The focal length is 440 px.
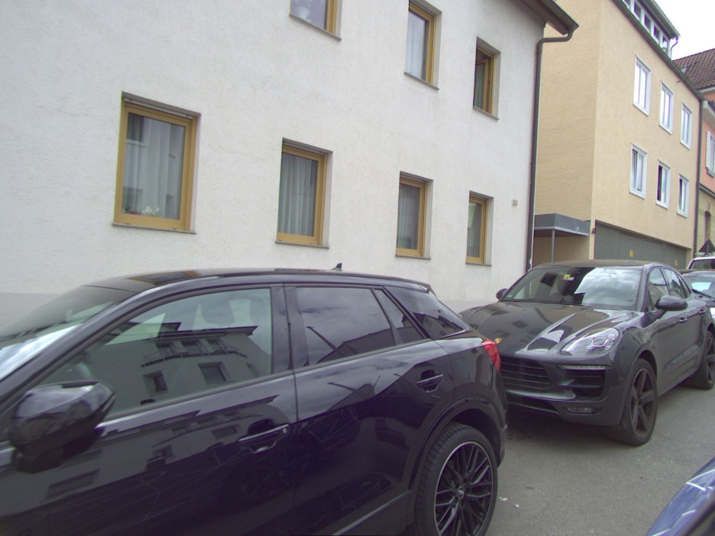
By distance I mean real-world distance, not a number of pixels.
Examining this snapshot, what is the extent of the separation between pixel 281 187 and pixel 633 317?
4436 mm

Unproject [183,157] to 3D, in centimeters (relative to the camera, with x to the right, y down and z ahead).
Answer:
(-204, -125, 513)

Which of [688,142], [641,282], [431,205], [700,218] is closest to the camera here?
[641,282]

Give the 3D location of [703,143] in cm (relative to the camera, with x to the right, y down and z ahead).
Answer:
(1480, -517, 1944)

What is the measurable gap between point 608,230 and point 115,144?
13797mm

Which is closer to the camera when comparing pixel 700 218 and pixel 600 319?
pixel 600 319

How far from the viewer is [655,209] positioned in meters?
15.8

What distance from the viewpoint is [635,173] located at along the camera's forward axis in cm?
1549

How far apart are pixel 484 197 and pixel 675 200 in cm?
1261

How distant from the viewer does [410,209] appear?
7928 mm

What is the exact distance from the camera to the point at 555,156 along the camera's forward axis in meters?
13.5

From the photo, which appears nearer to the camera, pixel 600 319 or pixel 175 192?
pixel 600 319

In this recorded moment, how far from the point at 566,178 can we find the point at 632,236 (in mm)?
3924

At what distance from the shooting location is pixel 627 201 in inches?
554

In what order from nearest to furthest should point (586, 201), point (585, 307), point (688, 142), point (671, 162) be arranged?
point (585, 307) → point (586, 201) → point (671, 162) → point (688, 142)

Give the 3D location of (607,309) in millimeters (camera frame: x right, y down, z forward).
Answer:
(2401, 388, 4355)

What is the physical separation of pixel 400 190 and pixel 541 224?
5.45 m

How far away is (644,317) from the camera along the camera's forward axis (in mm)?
4090

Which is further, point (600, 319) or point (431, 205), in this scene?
point (431, 205)

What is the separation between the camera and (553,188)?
13.4 meters

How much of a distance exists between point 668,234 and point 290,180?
53.6 ft

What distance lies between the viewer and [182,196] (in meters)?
5.06

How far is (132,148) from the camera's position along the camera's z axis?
15.8ft
